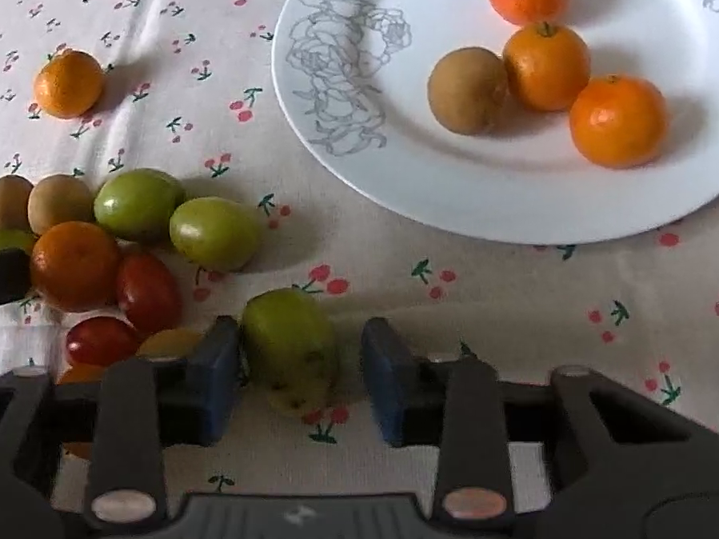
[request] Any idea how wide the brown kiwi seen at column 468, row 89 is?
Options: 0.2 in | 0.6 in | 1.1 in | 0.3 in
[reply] 1.1 in
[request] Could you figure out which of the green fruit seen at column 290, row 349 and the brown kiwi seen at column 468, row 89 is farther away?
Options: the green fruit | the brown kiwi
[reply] the brown kiwi
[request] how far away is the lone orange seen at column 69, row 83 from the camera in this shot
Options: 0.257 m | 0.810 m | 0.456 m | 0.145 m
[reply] 0.257 m
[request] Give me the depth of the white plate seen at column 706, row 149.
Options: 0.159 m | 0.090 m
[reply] 0.159 m
